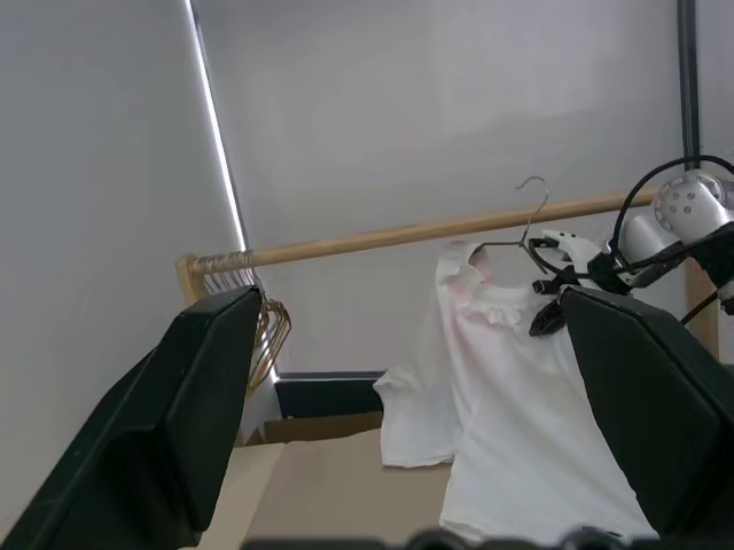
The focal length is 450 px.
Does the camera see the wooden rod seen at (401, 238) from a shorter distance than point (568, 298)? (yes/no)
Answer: No
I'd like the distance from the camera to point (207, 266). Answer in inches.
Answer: About 28.4 in
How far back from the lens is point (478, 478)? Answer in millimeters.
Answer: About 522 mm
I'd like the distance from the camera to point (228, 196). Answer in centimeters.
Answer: About 151.9 cm
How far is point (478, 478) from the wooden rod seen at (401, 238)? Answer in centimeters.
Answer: About 37.6 cm
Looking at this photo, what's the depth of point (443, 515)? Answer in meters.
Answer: About 0.497 m
